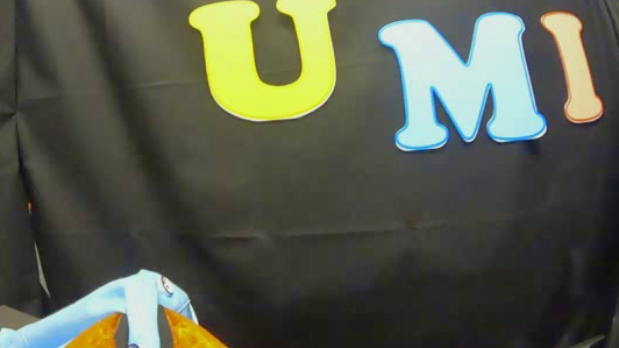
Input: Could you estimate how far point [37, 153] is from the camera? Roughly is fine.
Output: 698 millimetres.
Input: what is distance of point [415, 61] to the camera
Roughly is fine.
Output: 774 millimetres.
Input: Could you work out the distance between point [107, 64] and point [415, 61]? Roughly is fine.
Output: 686 millimetres.
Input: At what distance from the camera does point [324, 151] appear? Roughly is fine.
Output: 810 millimetres.
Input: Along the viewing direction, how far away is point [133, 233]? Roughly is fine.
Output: 810 millimetres.
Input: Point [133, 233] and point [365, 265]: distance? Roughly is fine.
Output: 545 millimetres.
